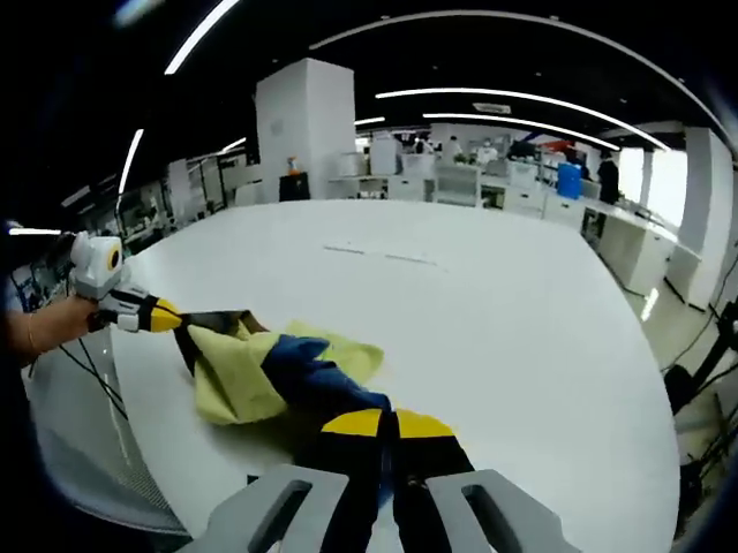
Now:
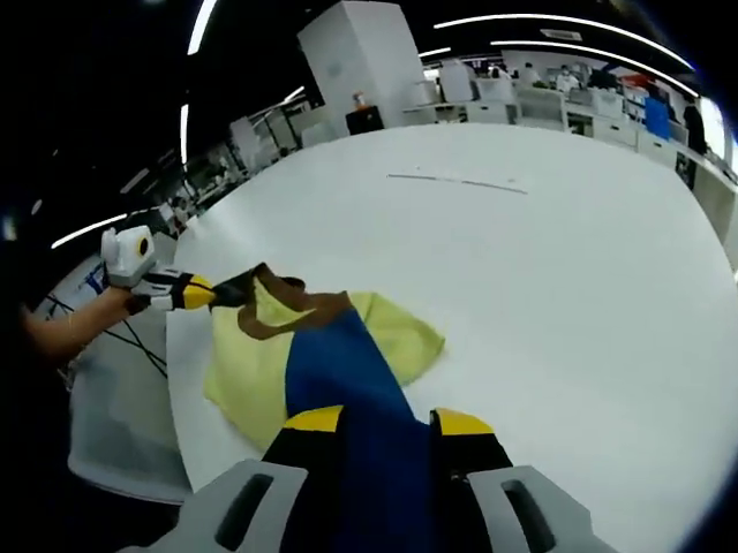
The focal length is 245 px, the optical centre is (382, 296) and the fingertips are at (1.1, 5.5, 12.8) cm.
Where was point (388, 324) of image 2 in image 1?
[340, 348]
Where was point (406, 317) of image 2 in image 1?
[354, 343]
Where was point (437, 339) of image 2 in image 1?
[379, 355]
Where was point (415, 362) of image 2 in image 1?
[365, 371]
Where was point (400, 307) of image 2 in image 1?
[348, 338]
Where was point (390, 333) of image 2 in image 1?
[343, 354]
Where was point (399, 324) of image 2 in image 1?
[350, 348]
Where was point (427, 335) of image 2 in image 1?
[373, 353]
